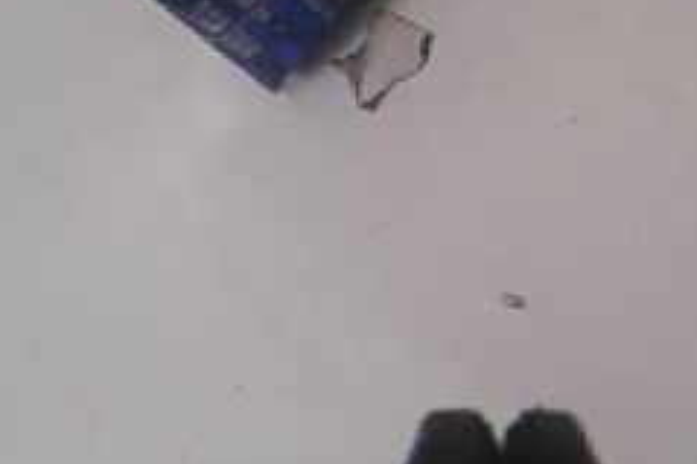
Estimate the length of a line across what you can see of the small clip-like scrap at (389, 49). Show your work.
True size ≈ 2.0 cm
Opposite edges: (353, 96), (413, 20)
Apparent size = √((413 - 353)² + (96 - 20)²) = 97 px
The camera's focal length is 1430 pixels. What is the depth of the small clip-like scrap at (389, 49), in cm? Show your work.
Distance from the camera = focal length × true size / apparent size = 1430 × 2.0 / 97 = 29.5 cm
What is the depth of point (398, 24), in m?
0.31
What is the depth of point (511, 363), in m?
0.25
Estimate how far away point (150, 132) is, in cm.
33.2
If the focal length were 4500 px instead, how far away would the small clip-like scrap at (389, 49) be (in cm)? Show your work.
Distance from the camera = focal length × true size / apparent size = 4500 × 2.0 / 97 = 92.8 cm
